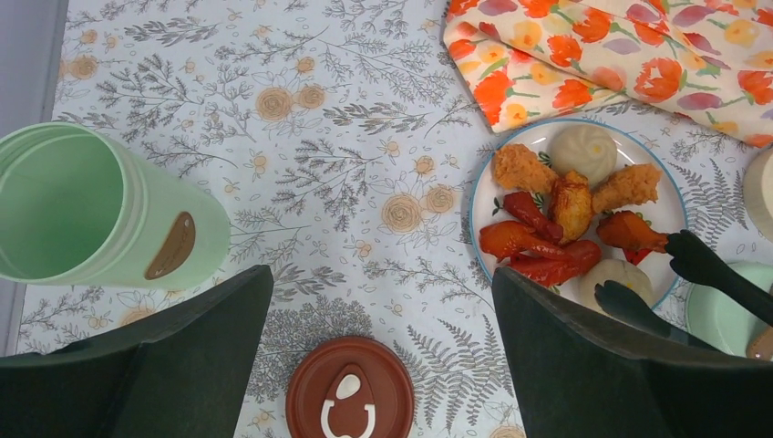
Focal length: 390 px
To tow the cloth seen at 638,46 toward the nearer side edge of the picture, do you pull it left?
No.
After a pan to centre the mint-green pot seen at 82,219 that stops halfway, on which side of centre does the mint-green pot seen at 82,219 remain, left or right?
Left.
